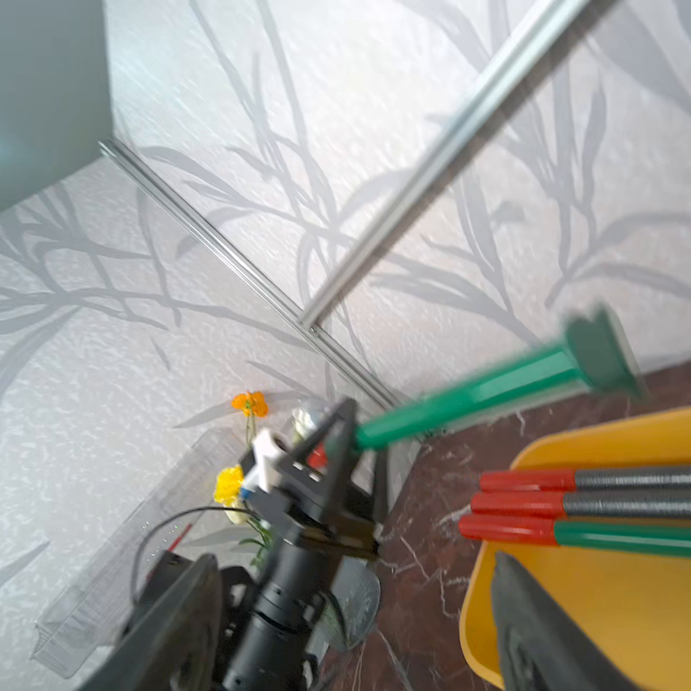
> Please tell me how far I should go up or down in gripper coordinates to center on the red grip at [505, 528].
25.2 cm down.
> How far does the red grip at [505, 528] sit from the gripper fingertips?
37.3 cm.
